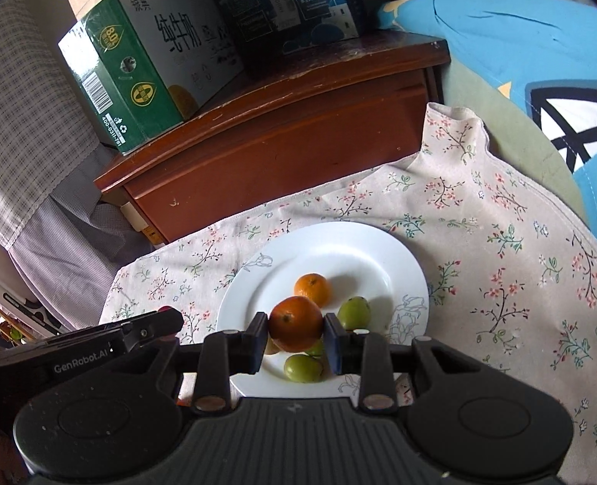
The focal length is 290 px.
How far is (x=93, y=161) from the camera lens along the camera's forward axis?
1.721ft

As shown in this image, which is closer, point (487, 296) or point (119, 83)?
point (487, 296)

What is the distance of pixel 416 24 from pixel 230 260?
0.400m

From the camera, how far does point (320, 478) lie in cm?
3.6

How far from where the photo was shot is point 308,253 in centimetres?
30.8

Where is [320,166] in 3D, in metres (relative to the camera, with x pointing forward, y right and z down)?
(0.358, 0.028, -0.098)

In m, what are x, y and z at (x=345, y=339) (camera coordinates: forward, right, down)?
(0.099, 0.017, 0.036)

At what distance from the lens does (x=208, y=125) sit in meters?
0.290

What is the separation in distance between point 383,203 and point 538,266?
0.193 m

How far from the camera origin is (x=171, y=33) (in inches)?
10.41

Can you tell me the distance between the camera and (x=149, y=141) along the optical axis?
0.998 feet

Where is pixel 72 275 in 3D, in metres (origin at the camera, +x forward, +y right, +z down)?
(0.501, -0.518, 0.071)

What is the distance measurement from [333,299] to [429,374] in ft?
0.651

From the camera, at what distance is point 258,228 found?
1.192ft

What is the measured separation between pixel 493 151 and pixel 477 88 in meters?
0.066

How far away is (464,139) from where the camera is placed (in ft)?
0.844

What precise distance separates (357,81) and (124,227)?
54.6 cm

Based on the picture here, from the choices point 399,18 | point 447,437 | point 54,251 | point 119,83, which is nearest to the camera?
point 447,437

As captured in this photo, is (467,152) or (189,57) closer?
(467,152)

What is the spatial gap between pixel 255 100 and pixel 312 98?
6.3cm

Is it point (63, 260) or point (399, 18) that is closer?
point (399, 18)

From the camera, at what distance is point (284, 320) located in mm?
132

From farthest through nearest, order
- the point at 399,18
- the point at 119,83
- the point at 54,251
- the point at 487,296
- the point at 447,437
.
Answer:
the point at 54,251 > the point at 399,18 > the point at 119,83 > the point at 487,296 > the point at 447,437
